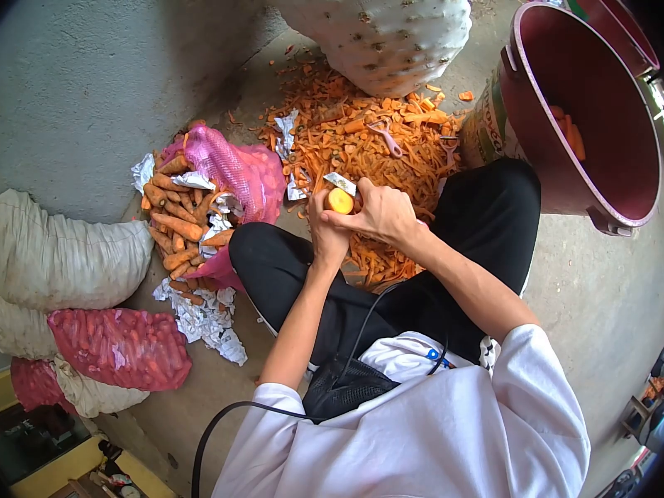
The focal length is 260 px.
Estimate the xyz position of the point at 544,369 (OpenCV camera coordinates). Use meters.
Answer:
(0.238, 0.132, 0.184)

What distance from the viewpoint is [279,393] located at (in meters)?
0.319

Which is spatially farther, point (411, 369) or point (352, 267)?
point (352, 267)

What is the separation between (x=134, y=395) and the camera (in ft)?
2.916

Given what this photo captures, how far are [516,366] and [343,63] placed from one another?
0.771 metres

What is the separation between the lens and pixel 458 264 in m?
0.314

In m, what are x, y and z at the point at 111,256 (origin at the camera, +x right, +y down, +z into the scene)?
(-0.853, 0.028, 0.715)

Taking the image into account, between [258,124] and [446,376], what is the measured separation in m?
0.930

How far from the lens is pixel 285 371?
1.151ft

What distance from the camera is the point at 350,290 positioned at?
0.449 metres

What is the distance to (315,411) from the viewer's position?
31.9 centimetres

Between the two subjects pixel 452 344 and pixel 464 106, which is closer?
pixel 452 344

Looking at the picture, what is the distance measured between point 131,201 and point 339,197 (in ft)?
3.935

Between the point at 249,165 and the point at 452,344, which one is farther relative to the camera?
the point at 249,165

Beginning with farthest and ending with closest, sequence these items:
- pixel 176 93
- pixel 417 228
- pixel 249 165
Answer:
pixel 176 93
pixel 249 165
pixel 417 228

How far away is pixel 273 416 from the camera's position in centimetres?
27.7

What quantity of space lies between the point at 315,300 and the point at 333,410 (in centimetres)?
17.4

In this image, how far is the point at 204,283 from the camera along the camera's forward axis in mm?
895

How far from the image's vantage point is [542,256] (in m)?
0.670

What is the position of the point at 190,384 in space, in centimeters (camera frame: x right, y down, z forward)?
(-73.8, 71.4, 105.2)

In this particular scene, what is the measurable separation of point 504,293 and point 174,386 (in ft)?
3.985

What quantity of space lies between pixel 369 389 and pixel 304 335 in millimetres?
132

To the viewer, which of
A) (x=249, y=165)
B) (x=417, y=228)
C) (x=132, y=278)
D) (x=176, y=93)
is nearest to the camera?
(x=417, y=228)
